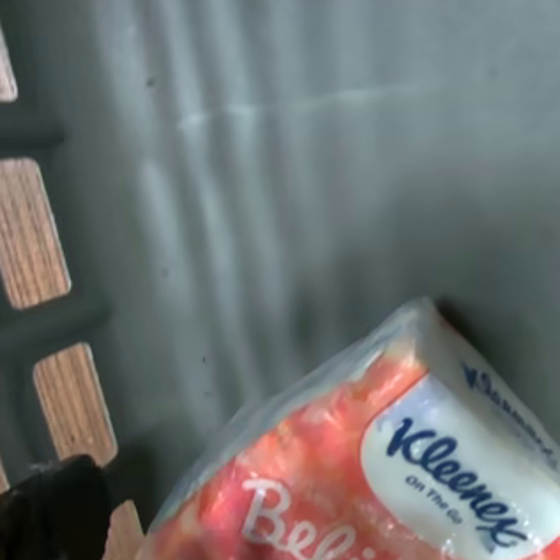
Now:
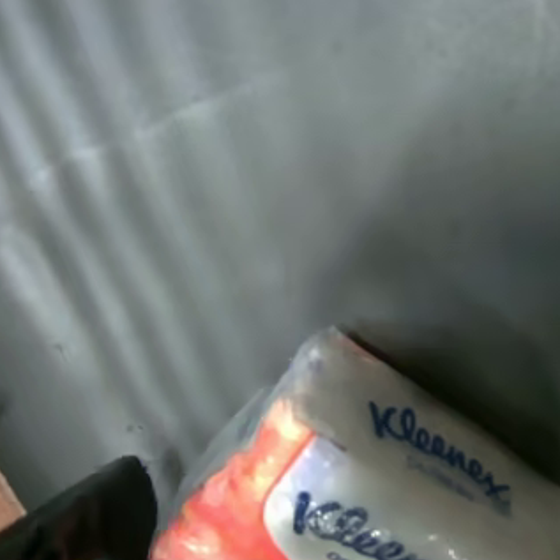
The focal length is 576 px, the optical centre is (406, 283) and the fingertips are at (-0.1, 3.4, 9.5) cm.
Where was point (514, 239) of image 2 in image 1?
out of view
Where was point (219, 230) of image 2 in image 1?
[343, 200]
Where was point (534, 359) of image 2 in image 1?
out of view
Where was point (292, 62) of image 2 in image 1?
[445, 76]
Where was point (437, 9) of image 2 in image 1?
out of view
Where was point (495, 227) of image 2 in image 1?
out of view
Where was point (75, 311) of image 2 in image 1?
[185, 245]
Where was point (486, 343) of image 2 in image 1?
[546, 337]
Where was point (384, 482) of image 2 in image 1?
[475, 421]
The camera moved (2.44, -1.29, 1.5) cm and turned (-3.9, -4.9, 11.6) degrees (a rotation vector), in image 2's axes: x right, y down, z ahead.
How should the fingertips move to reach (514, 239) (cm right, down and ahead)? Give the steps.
Match in image 1: out of view, so can't triangulate
Depth ≈ 8.6 cm
Right of the camera = (x - centre x) * depth / focal length = (514 - 406) * 8.6 / 576 = 1.6 cm
Down from the camera = (y - centre y) * depth / focal length = (239 - 283) * 8.6 / 576 = -0.7 cm
Offset = (right, down, depth) - fingertips = (1.6, -0.7, 8.6) - (-0.1, 3.4, 9.5) = (1.7, -4.1, -0.9) cm
Would the fingertips close on that exact spot? no
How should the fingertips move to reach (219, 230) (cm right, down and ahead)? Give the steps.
Match in image 1: (343, 200)
Lens distortion: small
Without the rotation = (343, 200) rotated by (3.9, 4.9, -11.6) degrees = (372, 170)
Disparity in x = 372 - 219 = 153 px
Pixels from centre = 372 - 406 = -34 px
Depth = (focal length * move right - pixels from centre * move ahead) / disparity = (576 * 2.44 - (-34) * 1.5) / 153 = (1405.44 - (-51)) / 153 = 1456.44 / 153 = 9.5 cm
Right of the camera = (x - centre x) * depth / focal length = (219 - 406) * 9.5 / 576 = -3.1 cm
Down from the camera = (y - centre y) * depth / focal length = (230 - 283) * 9.5 / 576 = -0.9 cm
Offset = (right, down, depth) - fingertips = (-3.1, -0.9, 9.5) - (-0.1, 3.4, 9.5) = (-3.0, -4.3, 0.0) cm
Would the fingertips close on that exact spot? no
